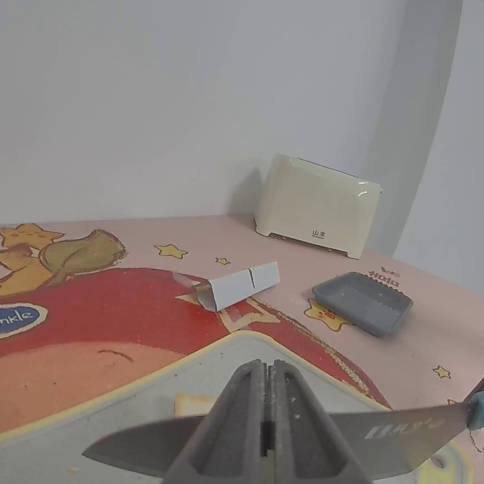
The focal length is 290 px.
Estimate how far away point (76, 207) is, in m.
0.345
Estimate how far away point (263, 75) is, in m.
0.574
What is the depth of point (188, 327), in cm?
22.6
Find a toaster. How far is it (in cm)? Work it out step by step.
Pixel: (311, 203)
Edges: (263, 191), (371, 223)
Size in the image = sqrt((371 - 263)**2 + (223 - 191)**2) = 113 px
Actual size ~ 23.5 cm
Depth = focal length * actual size / size in the image = 290 * 23.5 / 113 = 60.3 cm
